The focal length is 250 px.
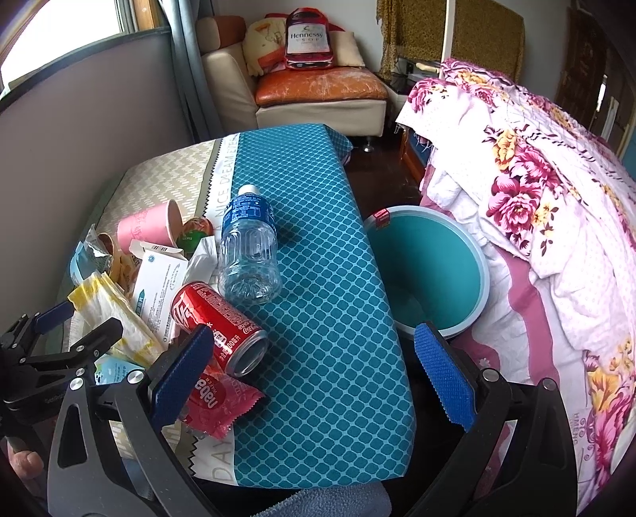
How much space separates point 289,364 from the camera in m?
0.224

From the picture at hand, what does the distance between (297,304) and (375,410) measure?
0.450ft

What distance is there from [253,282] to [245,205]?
0.293ft

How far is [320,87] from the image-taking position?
95.0 cm

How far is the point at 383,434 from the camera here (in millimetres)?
173

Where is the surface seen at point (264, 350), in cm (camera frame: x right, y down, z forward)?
(-4.7, 9.0, 21.7)

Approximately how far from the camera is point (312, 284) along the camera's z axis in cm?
27.2

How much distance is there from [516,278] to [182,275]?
52.5 centimetres

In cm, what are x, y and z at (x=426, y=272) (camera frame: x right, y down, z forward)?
(23.9, 3.4, 48.1)

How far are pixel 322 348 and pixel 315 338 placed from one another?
0.042 ft

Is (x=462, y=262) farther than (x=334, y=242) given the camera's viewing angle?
Yes

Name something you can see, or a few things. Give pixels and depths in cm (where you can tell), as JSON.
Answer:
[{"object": "flowered bedding", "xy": [537, 198]}, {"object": "bench", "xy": [318, 318], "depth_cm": 24.9}, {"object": "teal bin", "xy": [429, 275], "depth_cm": 47.8}, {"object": "red cola can", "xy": [218, 326], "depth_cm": 18.9}, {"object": "pink snack packet", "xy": [216, 401], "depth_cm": 16.7}, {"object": "clear bottle", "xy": [249, 254]}]

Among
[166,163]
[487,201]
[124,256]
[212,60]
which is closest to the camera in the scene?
[124,256]

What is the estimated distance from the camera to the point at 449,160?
477mm

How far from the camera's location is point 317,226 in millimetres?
322

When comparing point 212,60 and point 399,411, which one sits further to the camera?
point 212,60

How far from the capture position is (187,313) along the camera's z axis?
19.8 centimetres

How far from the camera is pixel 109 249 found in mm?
257
